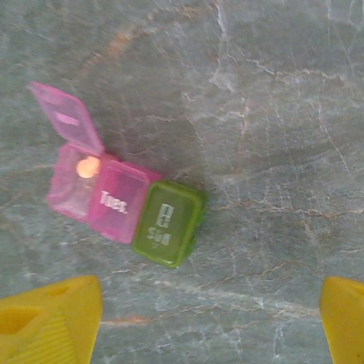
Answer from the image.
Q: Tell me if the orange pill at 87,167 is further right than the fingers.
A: No.
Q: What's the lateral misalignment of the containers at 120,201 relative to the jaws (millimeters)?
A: Left by 47 millimeters.
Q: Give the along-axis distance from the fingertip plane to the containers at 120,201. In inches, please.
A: Approx. 2.6 inches.
